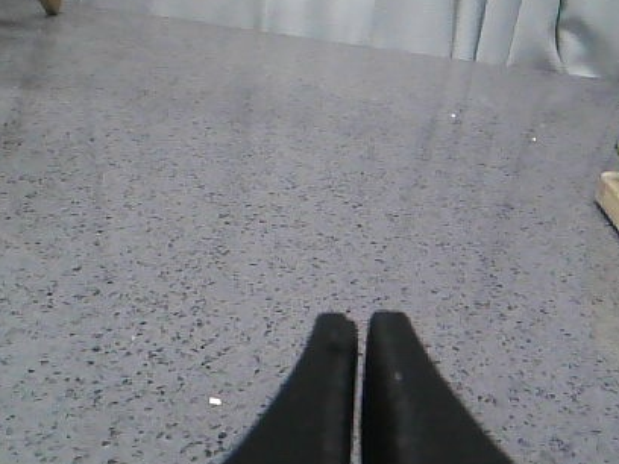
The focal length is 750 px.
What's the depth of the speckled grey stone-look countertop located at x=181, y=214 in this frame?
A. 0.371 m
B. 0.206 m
A
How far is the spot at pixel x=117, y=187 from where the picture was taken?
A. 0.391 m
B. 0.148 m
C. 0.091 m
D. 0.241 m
A
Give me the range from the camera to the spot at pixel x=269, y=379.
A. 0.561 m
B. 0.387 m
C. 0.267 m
C
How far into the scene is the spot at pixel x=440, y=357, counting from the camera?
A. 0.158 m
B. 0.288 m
B
